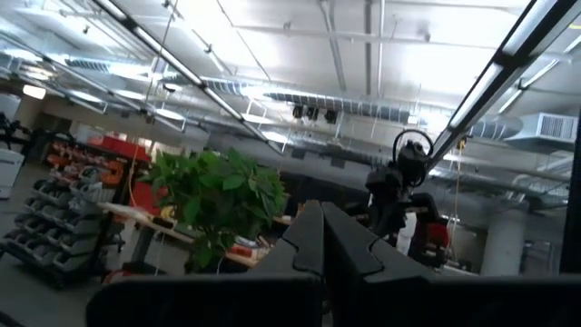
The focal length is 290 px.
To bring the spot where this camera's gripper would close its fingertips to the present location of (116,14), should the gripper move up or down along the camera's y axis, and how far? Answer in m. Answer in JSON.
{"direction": "up", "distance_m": 1.333}

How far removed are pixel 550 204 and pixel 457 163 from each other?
1.417m

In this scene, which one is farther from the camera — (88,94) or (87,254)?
(88,94)

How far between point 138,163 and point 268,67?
2.108 m

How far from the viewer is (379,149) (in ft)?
16.755

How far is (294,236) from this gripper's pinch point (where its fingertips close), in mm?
35

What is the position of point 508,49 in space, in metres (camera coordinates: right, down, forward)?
(1.287, -0.693, 1.729)

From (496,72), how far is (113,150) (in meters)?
3.163

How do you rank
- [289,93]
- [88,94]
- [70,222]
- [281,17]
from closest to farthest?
[70,222], [281,17], [289,93], [88,94]

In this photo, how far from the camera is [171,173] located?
47.9cm

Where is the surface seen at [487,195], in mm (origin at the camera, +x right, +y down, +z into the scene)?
(3139, 478, 4704)

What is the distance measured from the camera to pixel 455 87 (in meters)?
3.432

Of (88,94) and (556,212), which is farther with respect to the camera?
(88,94)

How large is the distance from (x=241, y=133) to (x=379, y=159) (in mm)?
2546

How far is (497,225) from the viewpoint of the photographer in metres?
4.522

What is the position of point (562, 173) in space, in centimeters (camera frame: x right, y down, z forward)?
(373.1, 9.6, 402.2)

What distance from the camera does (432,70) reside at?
128.77 inches

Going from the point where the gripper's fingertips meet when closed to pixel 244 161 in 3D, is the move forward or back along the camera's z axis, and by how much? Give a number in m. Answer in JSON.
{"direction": "forward", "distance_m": 0.386}

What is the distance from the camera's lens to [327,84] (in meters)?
4.062

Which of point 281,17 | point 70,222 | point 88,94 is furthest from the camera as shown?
point 88,94

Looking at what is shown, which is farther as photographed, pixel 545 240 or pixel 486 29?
pixel 545 240

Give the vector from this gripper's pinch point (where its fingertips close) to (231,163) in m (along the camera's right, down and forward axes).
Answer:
(-0.108, -0.023, 0.369)

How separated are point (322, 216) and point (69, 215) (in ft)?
10.750

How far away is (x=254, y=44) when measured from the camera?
3629 millimetres

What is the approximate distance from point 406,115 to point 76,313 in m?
4.015

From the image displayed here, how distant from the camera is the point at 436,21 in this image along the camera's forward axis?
265.1 cm

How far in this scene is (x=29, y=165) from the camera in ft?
15.556
